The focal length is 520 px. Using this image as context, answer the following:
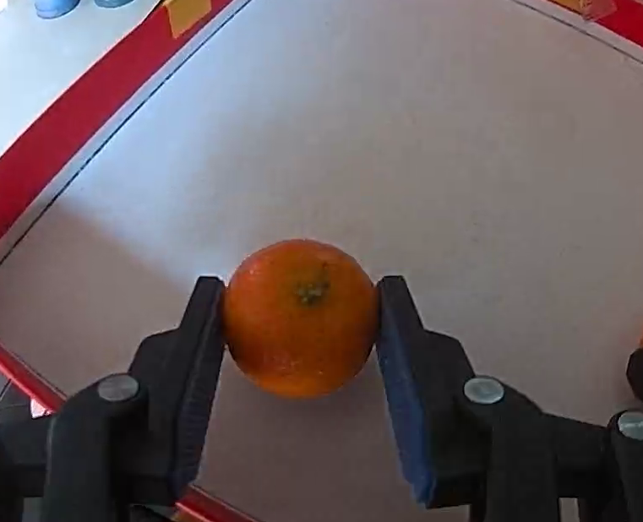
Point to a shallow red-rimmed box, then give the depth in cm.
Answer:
(100, 97), 15.2 cm

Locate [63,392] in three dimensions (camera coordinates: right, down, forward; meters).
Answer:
(-0.068, 0.038, 0.125)

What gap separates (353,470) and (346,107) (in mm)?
120

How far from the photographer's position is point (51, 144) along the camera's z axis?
0.14 meters

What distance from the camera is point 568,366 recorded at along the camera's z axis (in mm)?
140

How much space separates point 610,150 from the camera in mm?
183

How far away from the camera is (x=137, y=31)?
15.3cm

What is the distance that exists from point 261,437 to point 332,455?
18 mm

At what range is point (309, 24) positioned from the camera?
199mm

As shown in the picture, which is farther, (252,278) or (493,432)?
(252,278)

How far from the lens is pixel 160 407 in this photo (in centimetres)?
8.0

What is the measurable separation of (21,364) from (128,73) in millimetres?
101

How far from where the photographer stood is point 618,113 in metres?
0.20

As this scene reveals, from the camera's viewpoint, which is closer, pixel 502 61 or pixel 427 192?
pixel 427 192

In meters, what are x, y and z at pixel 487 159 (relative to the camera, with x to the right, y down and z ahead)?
(0.059, -0.034, 0.173)

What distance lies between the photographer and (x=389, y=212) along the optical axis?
0.16 meters

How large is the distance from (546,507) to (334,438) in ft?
0.24

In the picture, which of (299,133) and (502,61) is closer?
(299,133)

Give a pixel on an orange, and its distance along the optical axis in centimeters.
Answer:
(299, 325), 10.4 centimeters
